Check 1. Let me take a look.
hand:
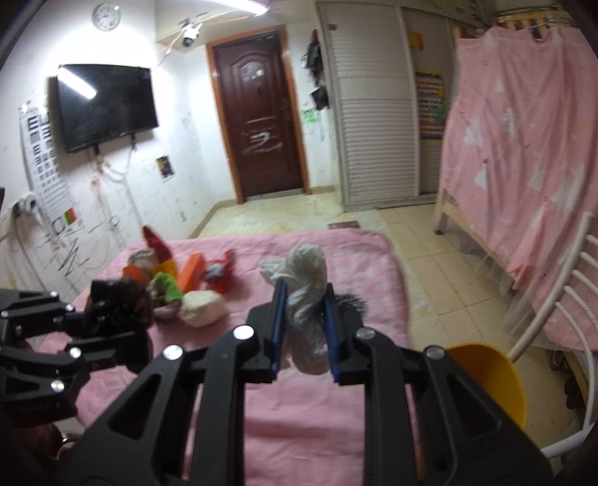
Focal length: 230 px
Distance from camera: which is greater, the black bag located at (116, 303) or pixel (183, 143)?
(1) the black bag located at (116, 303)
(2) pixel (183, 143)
2
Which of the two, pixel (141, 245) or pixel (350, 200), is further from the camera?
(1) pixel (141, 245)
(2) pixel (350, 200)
2
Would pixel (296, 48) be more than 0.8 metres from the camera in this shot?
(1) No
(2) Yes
2
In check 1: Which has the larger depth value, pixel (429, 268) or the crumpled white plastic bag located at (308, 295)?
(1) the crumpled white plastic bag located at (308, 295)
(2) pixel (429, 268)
2
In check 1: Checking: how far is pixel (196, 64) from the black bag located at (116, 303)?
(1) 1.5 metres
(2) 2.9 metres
2
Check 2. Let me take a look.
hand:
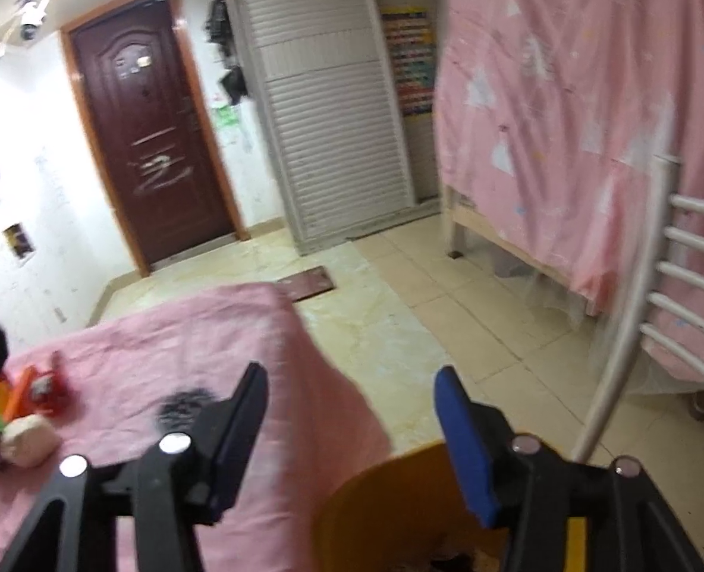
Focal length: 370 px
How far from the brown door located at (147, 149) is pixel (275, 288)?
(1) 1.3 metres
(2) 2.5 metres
2
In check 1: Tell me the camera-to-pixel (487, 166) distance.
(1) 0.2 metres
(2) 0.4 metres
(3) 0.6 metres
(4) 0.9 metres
4
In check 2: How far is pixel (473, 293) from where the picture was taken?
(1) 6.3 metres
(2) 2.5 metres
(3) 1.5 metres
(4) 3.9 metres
3
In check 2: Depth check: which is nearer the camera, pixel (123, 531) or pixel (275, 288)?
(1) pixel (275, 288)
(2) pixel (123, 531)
2
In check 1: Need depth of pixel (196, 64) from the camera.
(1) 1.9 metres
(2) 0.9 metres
1
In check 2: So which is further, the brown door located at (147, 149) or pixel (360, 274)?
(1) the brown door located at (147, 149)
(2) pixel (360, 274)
1
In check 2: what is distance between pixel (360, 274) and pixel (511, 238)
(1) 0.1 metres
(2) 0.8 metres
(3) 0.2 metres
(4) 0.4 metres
2
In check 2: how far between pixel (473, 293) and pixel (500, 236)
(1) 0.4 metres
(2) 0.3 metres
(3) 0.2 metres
2
